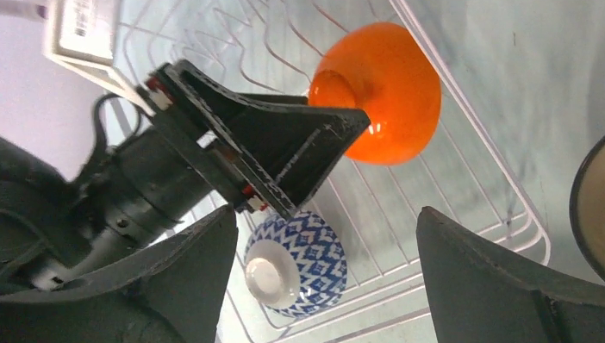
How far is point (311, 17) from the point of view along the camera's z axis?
38.7cm

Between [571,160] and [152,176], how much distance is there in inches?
11.42

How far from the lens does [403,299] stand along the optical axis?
35.6 cm

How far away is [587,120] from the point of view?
254 millimetres

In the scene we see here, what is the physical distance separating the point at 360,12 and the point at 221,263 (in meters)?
0.30

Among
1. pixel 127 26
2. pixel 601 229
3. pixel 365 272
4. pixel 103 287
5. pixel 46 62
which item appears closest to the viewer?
pixel 103 287

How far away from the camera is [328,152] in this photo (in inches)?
9.05

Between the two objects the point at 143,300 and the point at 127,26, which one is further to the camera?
the point at 127,26

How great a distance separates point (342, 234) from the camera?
1.284 feet

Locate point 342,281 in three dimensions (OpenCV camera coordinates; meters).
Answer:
(0.040, 0.107, 0.359)

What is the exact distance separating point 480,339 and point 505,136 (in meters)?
0.25

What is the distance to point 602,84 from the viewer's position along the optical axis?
0.25m

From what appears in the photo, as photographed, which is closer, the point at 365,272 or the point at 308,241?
the point at 308,241

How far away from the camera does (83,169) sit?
0.23m

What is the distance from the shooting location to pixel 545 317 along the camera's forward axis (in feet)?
0.19

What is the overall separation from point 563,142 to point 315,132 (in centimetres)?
19.2

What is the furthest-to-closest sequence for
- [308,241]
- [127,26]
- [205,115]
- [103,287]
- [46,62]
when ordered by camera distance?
[46,62] > [127,26] > [308,241] > [205,115] > [103,287]

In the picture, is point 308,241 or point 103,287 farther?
point 308,241

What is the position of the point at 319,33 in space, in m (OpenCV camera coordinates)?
(0.018, -0.143, 0.383)

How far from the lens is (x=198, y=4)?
0.49m

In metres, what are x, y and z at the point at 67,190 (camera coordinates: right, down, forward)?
(-0.124, 0.010, 0.206)

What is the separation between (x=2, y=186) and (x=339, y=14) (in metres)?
0.30

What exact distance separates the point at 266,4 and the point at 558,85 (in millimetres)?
305
